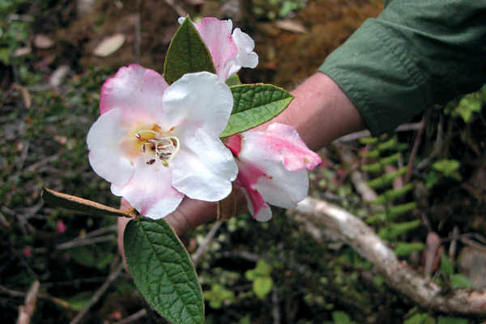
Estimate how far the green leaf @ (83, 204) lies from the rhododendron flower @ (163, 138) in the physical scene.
9.6 centimetres
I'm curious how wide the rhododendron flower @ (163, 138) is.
15.3 centimetres
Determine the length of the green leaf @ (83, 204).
9.1 centimetres
